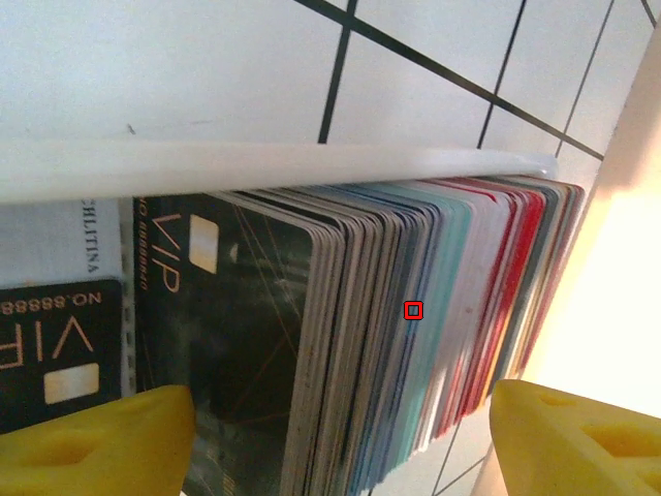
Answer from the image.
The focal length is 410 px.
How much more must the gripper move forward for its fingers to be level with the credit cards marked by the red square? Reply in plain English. About 1.3cm, forward only.
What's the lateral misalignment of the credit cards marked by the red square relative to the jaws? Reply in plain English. Around 1.8cm to the right.
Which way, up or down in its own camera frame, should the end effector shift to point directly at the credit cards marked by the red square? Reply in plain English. In the picture, up.
